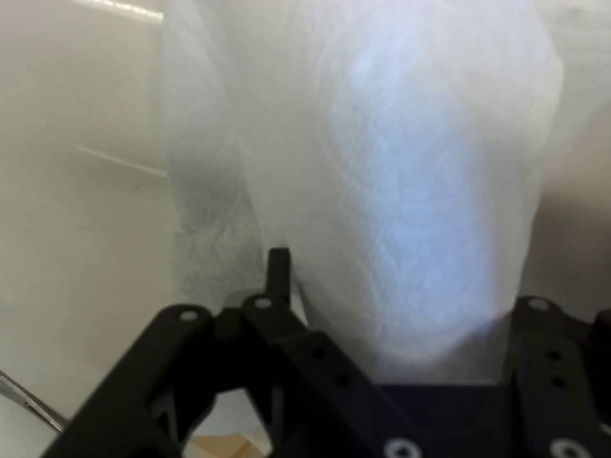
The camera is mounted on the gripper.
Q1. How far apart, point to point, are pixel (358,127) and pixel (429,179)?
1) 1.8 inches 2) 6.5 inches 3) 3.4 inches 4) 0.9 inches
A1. 4)

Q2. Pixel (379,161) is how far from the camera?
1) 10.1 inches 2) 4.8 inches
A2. 2)

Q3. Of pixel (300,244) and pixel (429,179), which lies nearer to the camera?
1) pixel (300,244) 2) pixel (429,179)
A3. 2)

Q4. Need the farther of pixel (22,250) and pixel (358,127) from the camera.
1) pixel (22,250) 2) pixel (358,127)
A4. 1)

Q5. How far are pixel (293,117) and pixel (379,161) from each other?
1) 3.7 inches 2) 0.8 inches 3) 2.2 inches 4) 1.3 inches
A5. 4)

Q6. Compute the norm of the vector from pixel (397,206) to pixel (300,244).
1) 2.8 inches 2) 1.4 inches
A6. 2)

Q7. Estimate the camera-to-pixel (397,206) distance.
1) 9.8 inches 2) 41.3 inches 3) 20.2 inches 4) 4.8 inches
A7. 4)

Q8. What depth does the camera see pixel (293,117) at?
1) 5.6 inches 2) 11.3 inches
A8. 1)

